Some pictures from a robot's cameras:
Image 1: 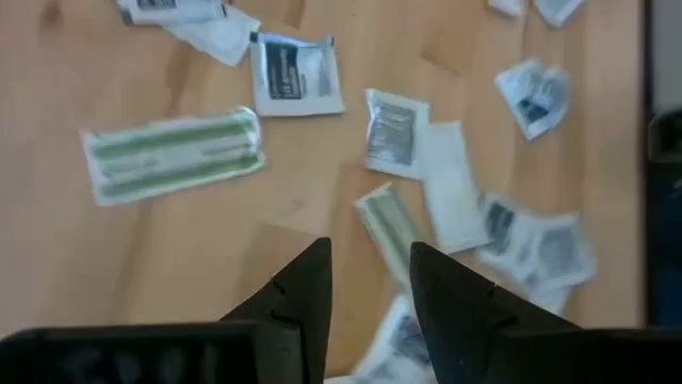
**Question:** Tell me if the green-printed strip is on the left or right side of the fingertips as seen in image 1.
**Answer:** left

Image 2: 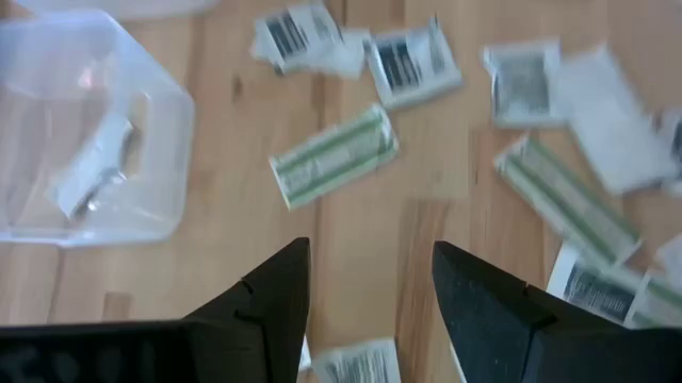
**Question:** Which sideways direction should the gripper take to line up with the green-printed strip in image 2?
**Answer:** right

